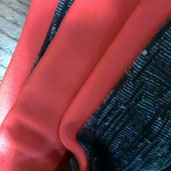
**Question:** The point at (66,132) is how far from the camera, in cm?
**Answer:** 8.7

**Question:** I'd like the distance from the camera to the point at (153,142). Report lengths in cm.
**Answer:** 9.1

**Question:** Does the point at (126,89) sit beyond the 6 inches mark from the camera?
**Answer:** Nope

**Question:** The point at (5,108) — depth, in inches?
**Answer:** 3.7

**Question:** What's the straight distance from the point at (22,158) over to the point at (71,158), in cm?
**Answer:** 2.6

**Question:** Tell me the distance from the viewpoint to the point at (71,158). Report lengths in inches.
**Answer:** 3.2

